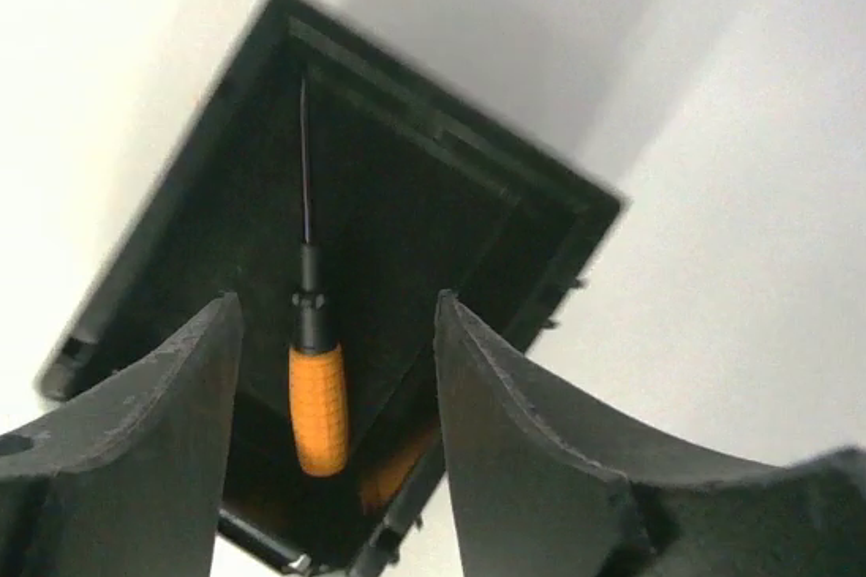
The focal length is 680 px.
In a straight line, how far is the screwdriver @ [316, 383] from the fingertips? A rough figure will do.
Roughly 5 inches.
